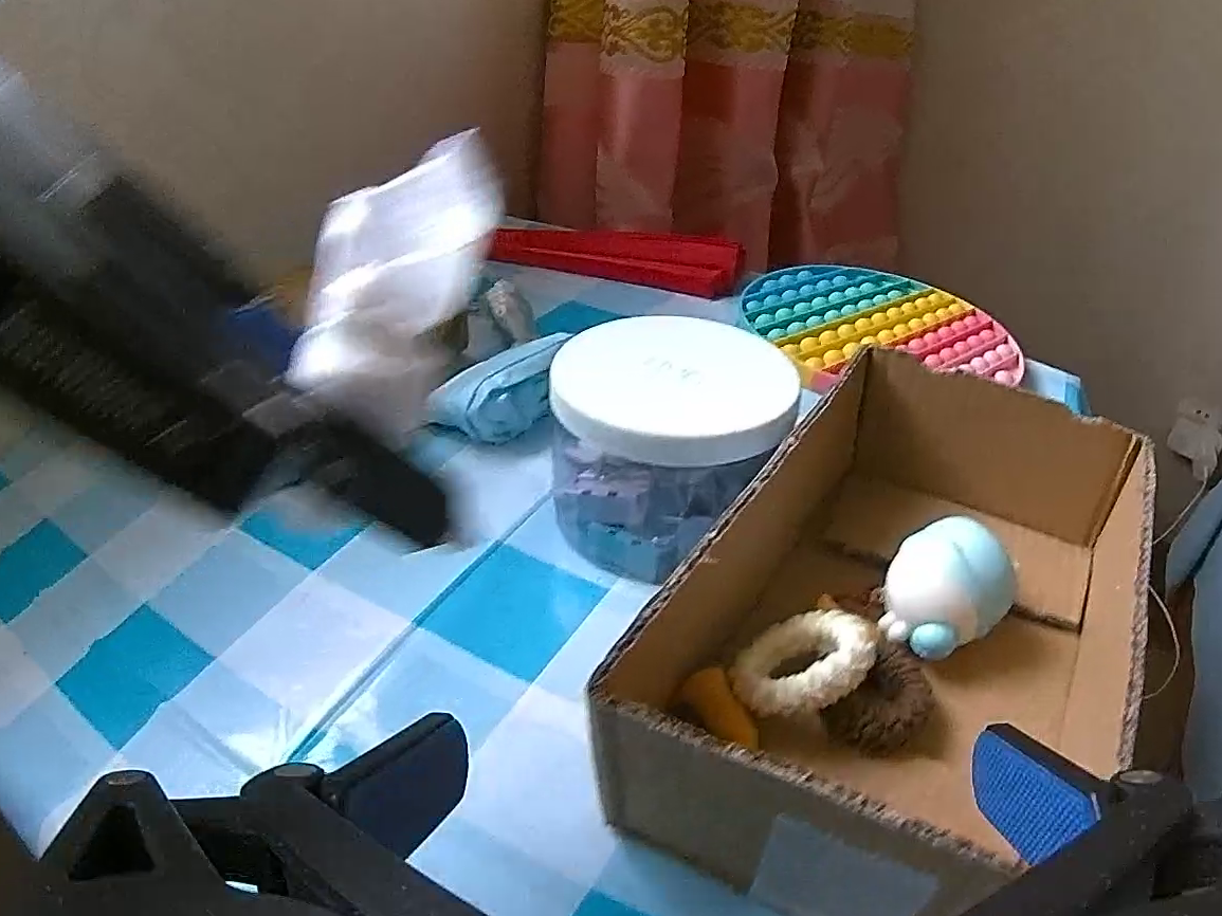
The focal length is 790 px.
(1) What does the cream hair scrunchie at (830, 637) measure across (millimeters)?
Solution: Around 49 millimeters.
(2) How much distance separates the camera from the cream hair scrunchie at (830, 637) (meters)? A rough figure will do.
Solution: Around 0.26 meters.
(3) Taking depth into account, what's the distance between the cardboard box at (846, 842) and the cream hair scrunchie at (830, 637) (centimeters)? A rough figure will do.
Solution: Around 9 centimeters.
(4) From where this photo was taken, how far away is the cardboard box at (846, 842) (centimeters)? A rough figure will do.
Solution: Around 18 centimeters.
